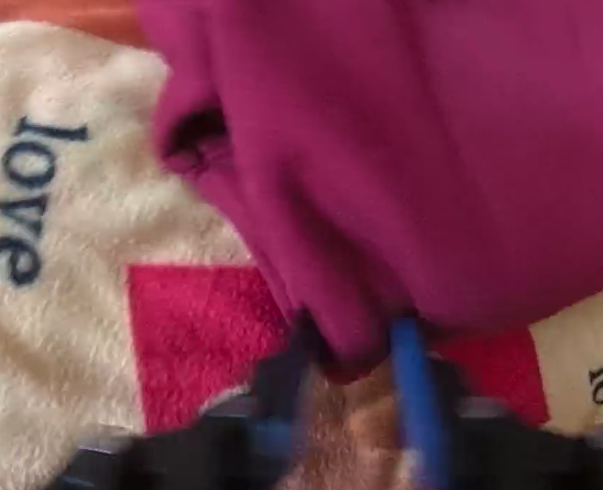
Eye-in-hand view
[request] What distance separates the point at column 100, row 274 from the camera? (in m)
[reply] 0.113 m.
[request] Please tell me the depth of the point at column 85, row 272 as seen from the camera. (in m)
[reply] Roughly 0.111 m from the viewpoint.
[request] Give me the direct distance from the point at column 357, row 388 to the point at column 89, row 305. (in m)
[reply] Estimated: 0.083 m.
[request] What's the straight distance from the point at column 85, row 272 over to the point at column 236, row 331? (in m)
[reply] The distance is about 0.047 m.
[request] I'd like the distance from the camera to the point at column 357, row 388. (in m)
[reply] 0.129 m.
